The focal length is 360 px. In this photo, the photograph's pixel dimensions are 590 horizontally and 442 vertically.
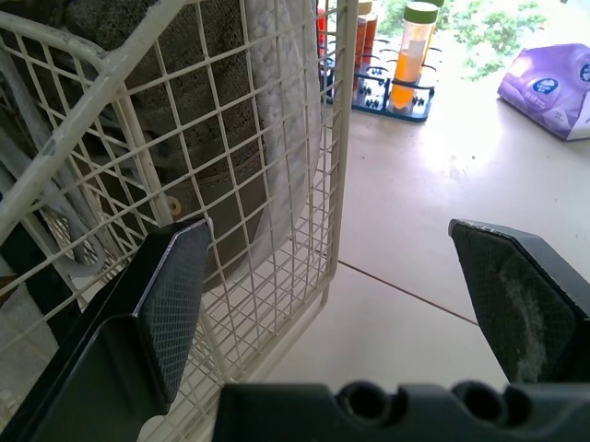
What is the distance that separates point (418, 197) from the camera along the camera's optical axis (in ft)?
1.097

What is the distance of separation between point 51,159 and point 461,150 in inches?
16.10

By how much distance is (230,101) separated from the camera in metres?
0.133

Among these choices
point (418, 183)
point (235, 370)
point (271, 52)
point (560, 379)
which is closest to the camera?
point (560, 379)

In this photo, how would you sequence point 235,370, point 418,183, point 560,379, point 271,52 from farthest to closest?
point 418,183 → point 235,370 → point 271,52 → point 560,379

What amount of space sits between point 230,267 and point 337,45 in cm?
10.2

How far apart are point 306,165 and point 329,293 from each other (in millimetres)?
122

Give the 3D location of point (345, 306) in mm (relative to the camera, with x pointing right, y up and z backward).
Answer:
(32, -58, -247)

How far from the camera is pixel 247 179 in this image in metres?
0.141

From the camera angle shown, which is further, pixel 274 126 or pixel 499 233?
pixel 274 126

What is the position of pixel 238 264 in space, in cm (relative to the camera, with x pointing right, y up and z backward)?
(-2.5, -1.8, -15.2)

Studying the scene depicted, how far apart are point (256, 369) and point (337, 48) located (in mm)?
165

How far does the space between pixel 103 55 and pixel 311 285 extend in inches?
7.39

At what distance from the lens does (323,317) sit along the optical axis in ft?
0.789

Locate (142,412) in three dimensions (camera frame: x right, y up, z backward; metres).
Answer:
(-0.029, -0.036, -0.066)

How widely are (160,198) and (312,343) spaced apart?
16.1cm

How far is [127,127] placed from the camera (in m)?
0.081

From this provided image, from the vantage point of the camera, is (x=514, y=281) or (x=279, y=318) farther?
(x=279, y=318)

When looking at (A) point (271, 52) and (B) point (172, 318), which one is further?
(A) point (271, 52)

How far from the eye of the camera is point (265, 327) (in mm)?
212

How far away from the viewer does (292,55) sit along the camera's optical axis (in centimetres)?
13.5

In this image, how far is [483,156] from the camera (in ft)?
1.289

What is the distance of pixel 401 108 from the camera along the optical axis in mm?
450
